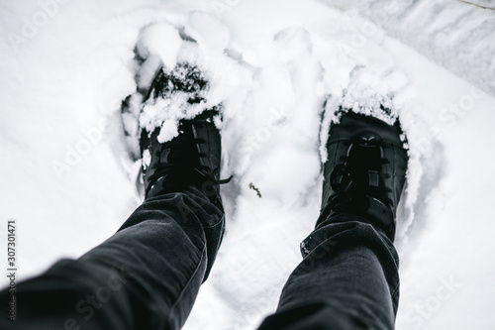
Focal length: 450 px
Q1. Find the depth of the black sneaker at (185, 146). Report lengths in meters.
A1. 0.624 meters

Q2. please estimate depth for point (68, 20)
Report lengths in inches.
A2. 23.4 inches

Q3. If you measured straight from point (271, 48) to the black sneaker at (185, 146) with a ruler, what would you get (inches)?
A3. 7.0 inches

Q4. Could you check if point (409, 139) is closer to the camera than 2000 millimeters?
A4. Yep

